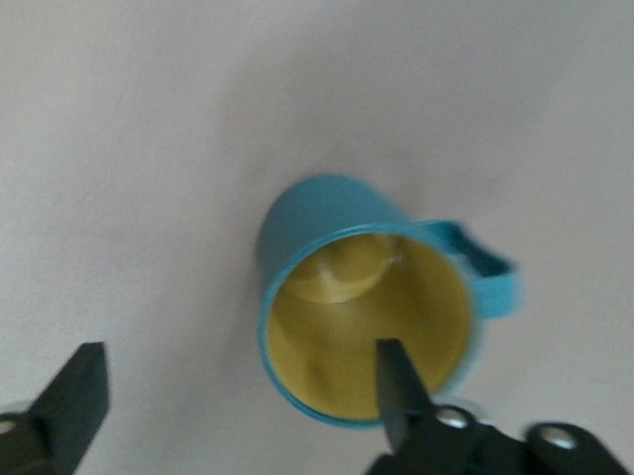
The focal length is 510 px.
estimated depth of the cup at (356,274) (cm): 26.7
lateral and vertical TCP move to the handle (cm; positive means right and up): 11.1, 0.4
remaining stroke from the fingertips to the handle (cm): 6.1
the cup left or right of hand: right
